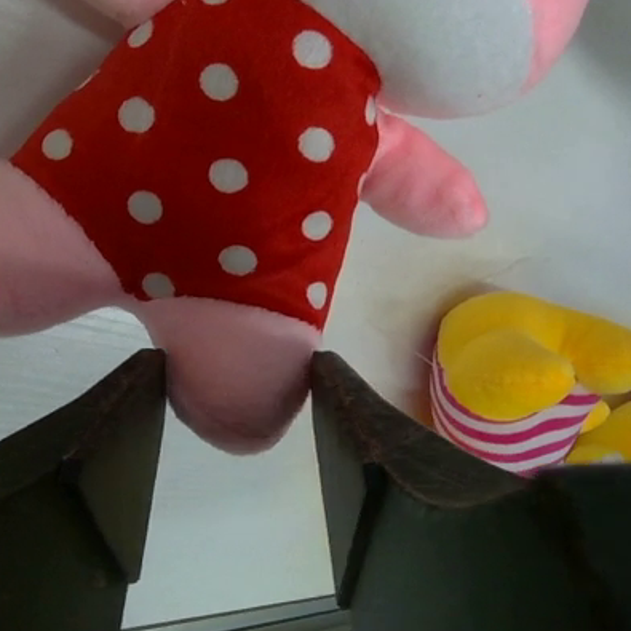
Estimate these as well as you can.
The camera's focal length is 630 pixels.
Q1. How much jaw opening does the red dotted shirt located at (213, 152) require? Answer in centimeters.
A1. About 7.3 cm

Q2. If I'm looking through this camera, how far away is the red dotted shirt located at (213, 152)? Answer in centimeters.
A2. About 13.4 cm

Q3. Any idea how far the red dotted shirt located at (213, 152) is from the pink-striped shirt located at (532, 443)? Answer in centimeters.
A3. About 22.2 cm

